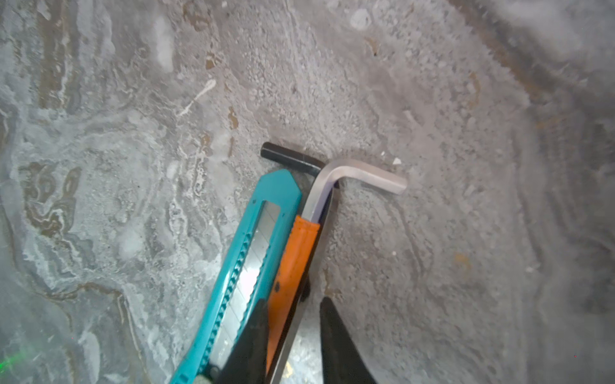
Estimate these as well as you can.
Question: Compute the depth of the teal utility knife seen at 246,266 in camera coordinates. I need it in cm. Answer in a sentence.
Answer: In camera coordinates, the teal utility knife seen at 246,266 has a depth of 10.9 cm.

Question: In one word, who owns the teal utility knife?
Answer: Unknown

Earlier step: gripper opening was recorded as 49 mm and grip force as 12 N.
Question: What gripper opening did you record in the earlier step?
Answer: 49 mm

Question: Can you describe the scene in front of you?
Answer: A teal utility knife, an orange-sleeved hex key and a black hex key lie close together on a grey, marbled surface with brownish patches. My dark gripper fingers are visible at the bottom edge.

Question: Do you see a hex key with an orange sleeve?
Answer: Yes, there is one.

